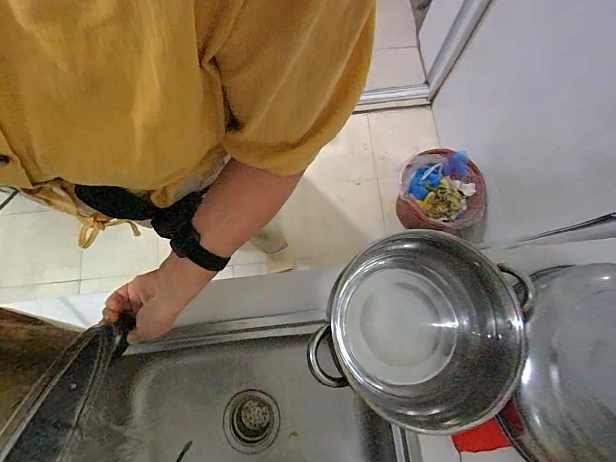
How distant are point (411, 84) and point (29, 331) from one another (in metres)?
1.64

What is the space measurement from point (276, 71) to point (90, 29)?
9.4 cm

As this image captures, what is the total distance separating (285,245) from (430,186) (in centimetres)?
56.1

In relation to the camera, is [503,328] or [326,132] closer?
[326,132]

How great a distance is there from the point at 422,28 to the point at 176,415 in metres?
1.66

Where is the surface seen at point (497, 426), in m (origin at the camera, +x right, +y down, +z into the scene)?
(0.258, 0.267, 0.445)

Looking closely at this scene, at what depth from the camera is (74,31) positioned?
15.7 cm

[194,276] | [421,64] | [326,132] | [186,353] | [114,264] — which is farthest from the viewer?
[421,64]

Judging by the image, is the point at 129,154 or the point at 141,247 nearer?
the point at 129,154

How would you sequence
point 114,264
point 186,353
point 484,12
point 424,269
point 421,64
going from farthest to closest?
1. point 421,64
2. point 114,264
3. point 484,12
4. point 186,353
5. point 424,269

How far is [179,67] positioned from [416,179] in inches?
42.64

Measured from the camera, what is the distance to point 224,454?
0.66m

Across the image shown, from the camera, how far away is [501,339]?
0.42 meters

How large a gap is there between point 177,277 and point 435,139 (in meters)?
1.29

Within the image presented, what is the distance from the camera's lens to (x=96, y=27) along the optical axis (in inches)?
6.19

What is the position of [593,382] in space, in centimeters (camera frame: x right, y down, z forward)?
(34.5, 18.3, 39.5)

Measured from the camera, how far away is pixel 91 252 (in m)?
1.28

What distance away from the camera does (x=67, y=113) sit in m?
0.19

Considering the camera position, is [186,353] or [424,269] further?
[186,353]

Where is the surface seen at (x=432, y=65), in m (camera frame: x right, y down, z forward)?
(0.529, -0.701, 1.385)

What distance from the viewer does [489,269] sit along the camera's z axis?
434 millimetres

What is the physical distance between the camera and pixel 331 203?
1.36m

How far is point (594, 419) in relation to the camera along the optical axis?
0.39 m
